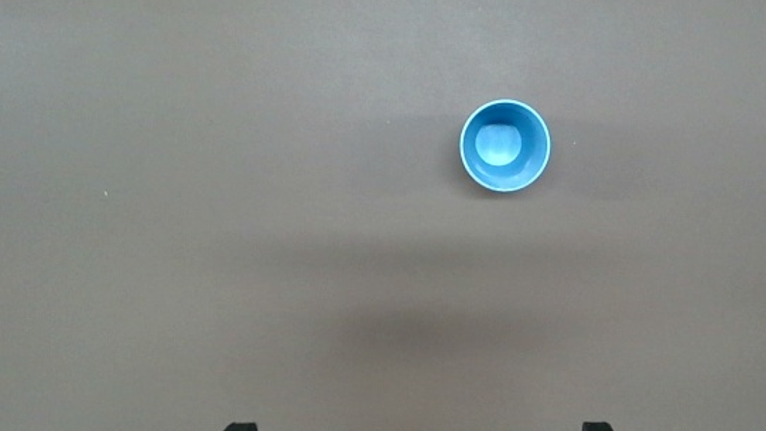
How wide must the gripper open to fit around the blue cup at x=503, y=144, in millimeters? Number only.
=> 92
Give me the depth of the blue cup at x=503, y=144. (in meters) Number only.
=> 0.585
